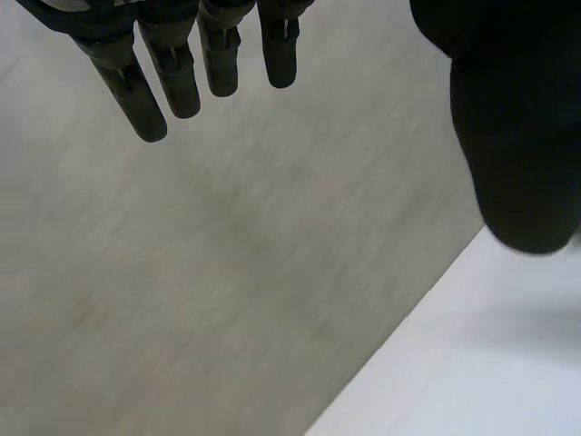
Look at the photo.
Query: Is the point at x=254, y=211 out past 900 mm from the camera?
Result: no
Query: Is the point at x=343, y=176 out past 1000 mm from the camera?
Result: no
Query: Is the point at x=221, y=391 out past 1000 mm from the camera?
Result: no
Query: Is the point at x=157, y=212 out past 800 mm from the camera?
Result: no
Query: Is the point at x=345, y=227 out past 600 mm from the camera?
Result: yes
Query: Is the point at x=243, y=126 out past 300 mm from the camera?
Result: yes
